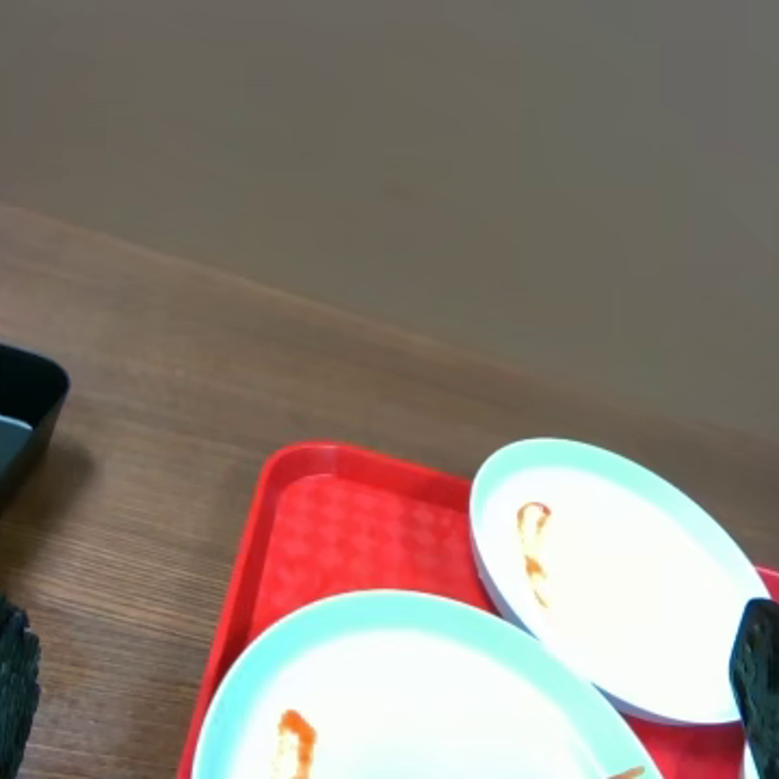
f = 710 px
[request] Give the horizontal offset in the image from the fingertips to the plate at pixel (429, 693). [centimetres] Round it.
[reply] 2 right
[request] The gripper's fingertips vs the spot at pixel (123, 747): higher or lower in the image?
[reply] higher
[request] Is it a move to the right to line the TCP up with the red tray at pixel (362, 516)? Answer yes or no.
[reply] no
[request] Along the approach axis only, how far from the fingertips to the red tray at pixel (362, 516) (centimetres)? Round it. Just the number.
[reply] 25
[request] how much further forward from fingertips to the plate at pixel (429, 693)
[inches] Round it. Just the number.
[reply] 6
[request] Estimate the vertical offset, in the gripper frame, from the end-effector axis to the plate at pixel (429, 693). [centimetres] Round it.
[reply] 18 down
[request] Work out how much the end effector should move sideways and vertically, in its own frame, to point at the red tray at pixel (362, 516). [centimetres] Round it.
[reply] 1 left / 16 down
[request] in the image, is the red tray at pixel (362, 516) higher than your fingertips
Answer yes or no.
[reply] yes
